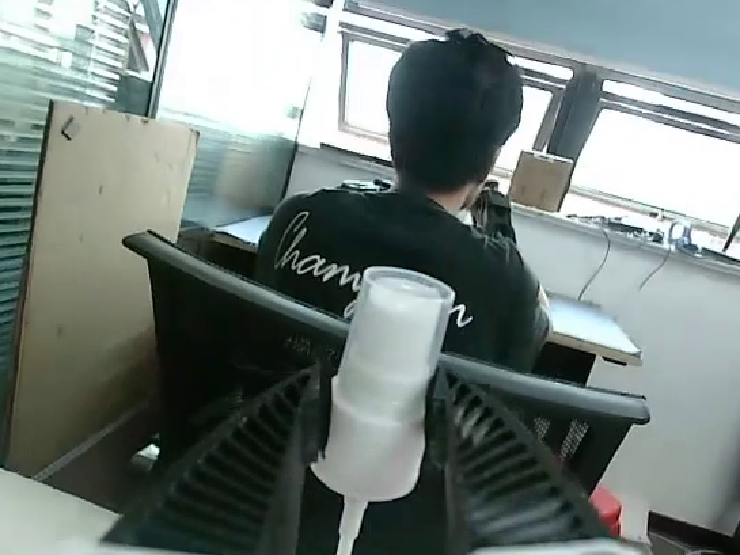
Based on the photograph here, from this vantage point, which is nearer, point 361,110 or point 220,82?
point 220,82

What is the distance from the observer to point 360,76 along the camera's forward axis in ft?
6.96

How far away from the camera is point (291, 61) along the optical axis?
1.72 metres

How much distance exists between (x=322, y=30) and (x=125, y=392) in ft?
3.84

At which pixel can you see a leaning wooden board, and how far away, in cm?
[98, 261], 116.8 cm

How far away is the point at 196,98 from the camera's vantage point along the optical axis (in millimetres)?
1342

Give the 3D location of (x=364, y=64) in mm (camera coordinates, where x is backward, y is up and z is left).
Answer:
(-2106, 727, 18)

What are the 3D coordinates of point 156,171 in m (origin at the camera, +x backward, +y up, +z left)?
(-1.260, 0.213, 0.429)

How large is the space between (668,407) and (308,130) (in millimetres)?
1519

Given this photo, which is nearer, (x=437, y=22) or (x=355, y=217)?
(x=355, y=217)

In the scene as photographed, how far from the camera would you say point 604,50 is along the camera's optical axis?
1860mm

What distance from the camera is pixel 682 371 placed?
1.90 m

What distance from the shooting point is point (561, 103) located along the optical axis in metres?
1.93

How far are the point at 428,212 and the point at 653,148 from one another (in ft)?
4.49

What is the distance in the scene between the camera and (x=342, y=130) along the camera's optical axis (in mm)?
2162

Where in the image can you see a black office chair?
(207,329)

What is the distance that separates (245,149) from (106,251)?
549mm

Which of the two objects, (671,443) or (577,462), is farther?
(671,443)

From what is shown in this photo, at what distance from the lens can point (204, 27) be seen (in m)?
1.29
